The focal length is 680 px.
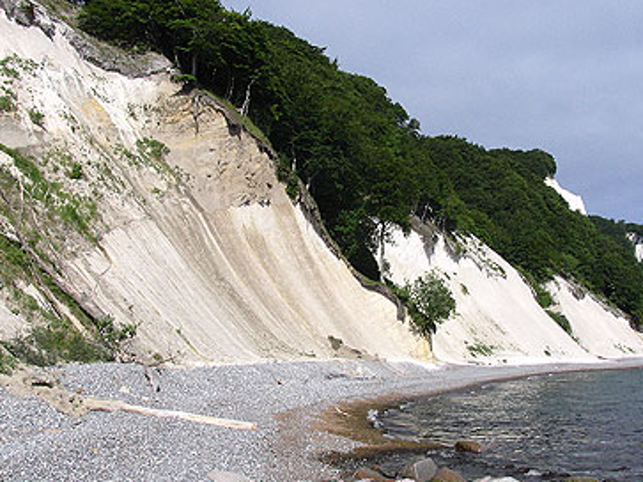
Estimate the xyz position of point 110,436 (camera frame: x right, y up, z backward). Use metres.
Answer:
(-3.56, -3.33, -11.58)

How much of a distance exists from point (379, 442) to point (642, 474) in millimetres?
5768

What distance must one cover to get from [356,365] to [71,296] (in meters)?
14.0

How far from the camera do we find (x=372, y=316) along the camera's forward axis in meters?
36.2

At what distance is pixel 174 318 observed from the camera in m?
23.1

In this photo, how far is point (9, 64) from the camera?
2583 cm

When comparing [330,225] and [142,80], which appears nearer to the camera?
[142,80]

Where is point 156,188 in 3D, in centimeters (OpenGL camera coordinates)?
(-679, 214, -2861)

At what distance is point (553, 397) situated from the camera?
91.8ft

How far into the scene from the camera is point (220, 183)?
1254 inches

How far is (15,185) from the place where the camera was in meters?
21.7

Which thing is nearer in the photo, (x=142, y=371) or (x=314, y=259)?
(x=142, y=371)

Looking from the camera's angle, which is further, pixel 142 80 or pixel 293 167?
pixel 293 167

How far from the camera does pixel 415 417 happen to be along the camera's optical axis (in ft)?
68.7

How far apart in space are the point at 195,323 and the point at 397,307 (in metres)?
16.6

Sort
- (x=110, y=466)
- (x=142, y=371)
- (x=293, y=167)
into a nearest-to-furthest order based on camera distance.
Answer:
1. (x=110, y=466)
2. (x=142, y=371)
3. (x=293, y=167)

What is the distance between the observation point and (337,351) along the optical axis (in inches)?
1228

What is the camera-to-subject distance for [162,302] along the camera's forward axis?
23.3 m

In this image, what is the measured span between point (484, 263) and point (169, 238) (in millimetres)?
35809

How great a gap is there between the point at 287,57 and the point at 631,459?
39.4 meters

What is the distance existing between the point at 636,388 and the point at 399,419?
19.4m

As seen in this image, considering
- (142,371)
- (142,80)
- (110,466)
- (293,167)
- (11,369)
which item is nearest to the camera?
(110,466)

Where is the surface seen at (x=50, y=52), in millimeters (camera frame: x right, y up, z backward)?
(-11125, 7744, -28936)
